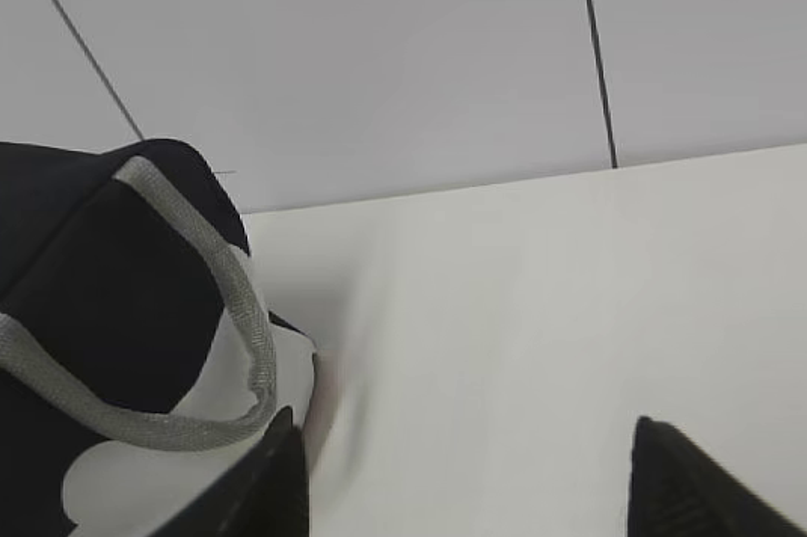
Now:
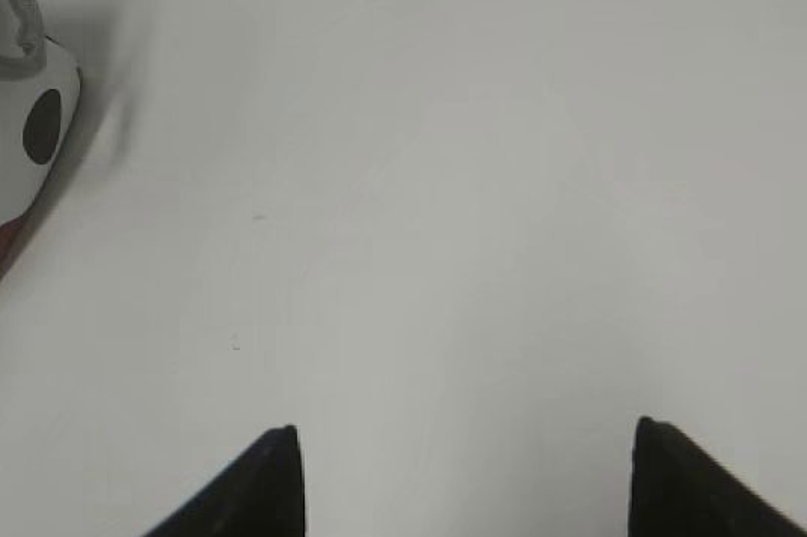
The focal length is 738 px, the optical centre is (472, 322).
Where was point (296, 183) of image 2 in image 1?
[548, 508]
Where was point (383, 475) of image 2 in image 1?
out of view
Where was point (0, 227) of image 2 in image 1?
out of view
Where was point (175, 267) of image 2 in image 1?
out of view
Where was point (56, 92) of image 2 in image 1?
[291, 404]
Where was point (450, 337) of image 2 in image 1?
out of view
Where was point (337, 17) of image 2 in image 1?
[581, 267]
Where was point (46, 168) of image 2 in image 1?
hidden
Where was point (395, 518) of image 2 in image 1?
out of view
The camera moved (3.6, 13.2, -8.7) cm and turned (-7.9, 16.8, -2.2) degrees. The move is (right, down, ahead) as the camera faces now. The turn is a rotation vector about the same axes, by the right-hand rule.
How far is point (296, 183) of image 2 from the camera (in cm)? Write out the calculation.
Same point in image 1: (548, 508)
Lens distortion: small
With the camera's turn undone = (548, 508) rotated by (7.9, -16.8, 2.2) degrees = (325, 403)
Parallax in y = 403 − 183 = 220 px
Pixels from centre = 403 − 322 = 81 px
Depth = (focal length × move down − pixels from centre × move ahead) ÷ parallax = (738 × 13.2 − 81 × (-8.7)) ÷ 220 = (9741.6 − (-704.7)) ÷ 220 = 10446.3 ÷ 220 = 47.5 cm
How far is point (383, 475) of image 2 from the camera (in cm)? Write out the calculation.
Same point in image 1: out of view, so can't triangulate
Depth ≈ 35.7 cm
